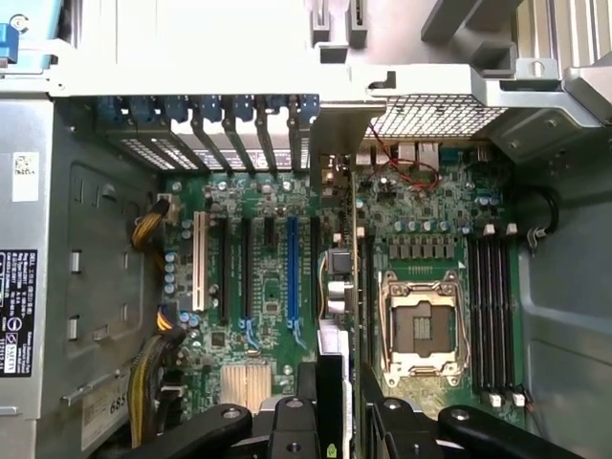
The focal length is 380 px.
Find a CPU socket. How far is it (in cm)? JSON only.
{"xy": [426, 343], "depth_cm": 33.5}
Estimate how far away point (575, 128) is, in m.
0.222
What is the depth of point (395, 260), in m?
0.342
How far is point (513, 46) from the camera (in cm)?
33.4
